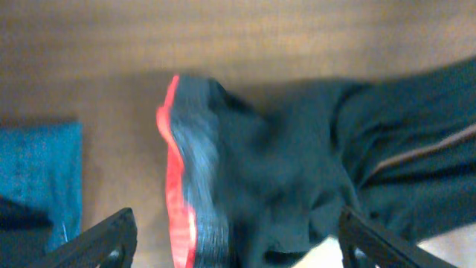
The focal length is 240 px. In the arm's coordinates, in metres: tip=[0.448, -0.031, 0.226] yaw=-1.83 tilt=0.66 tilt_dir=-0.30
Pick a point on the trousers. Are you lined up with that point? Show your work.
Trousers: pixel (298, 171)
Going straight down, the gripper lands at: (231, 195)
Gap right in the picture ≈ 0.085 m
Gap up in the picture ≈ 0.031 m
Picture right, in the arm's axes = (cos(yaw), sin(yaw)) = (cos(-1.83), sin(-1.83)) = (-0.256, -0.967)
Picture up, in the arm's axes = (-sin(yaw), cos(yaw)) = (0.967, -0.256)
Move = gap right · picture right + gap up · picture up = 0.085 · (-0.256, -0.967) + 0.031 · (0.967, -0.256) = (0.008, -0.090) m
New position = tip + move = (0.448, -0.031) + (0.008, -0.090) = (0.456, -0.121) m
Length of the move = √(0.008² + (-0.090)²) = 0.090 m
Lined up (within 0.02 m)? 0.090 ≥ 0.02, so no
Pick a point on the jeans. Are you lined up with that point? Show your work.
Jeans: pixel (41, 179)
Going straight down, the gripper lands at: (231, 195)
Gap right in the picture ≈ -0.224 m
Gap up in the picture ≈ 0.018 m
Picture right, in the arm's axes = (cos(yaw), sin(yaw)) = (cos(-1.83), sin(-1.83)) = (-0.256, -0.967)
Picture up, in the arm's axes = (-sin(yaw), cos(yaw)) = (0.967, -0.256)
Move = gap right · picture right + gap up · picture up = -0.224 · (-0.256, -0.967) + 0.018 · (0.967, -0.256) = (0.075, 0.212) m
New position = tip + move = (0.448, -0.031) + (0.075, 0.212) = (0.523, 0.181) m
Length of the move = √(0.075² + 0.212²) = 0.225 m
Lined up (within 0.02 m)? 0.225 ≥ 0.02, so no
